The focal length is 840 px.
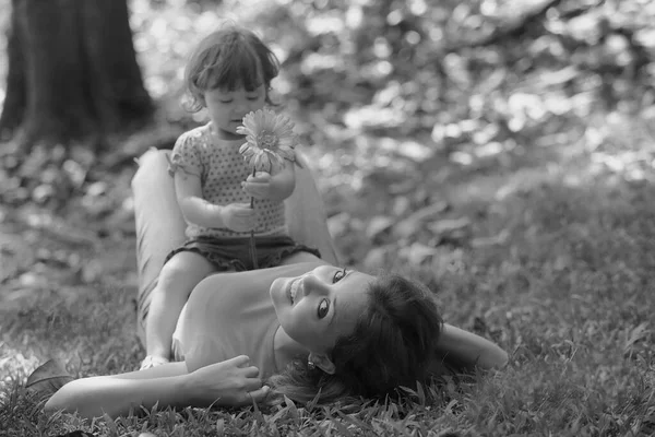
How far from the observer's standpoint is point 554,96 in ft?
22.7

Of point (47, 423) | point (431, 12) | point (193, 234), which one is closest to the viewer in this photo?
point (47, 423)

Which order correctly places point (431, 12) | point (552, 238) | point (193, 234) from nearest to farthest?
point (193, 234), point (552, 238), point (431, 12)

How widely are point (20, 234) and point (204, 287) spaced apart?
141 inches

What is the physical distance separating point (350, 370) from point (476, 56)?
5.81 m

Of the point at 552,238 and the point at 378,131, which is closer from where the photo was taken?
the point at 552,238

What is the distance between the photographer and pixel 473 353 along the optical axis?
2.80 meters

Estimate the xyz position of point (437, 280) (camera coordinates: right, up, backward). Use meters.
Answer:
(0.54, -0.30, -4.12)

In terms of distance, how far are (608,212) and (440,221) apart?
1.01 meters

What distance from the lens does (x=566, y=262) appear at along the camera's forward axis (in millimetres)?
4168

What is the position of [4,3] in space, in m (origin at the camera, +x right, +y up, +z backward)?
(-4.33, 2.88, -11.30)

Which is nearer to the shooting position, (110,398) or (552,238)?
(110,398)

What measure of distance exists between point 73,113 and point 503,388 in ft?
18.0

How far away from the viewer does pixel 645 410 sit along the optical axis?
96.7 inches

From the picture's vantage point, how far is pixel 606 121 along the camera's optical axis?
636cm

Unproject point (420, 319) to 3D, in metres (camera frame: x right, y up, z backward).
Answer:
(0.28, -0.30, -2.53)

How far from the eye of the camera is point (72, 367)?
306 centimetres

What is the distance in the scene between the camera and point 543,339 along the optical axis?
3141 millimetres

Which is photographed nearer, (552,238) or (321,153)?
(552,238)

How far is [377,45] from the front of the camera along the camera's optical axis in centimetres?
827

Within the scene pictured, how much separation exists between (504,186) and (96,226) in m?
2.89

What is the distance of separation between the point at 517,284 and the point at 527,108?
3.02 m

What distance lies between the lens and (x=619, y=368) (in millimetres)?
2748
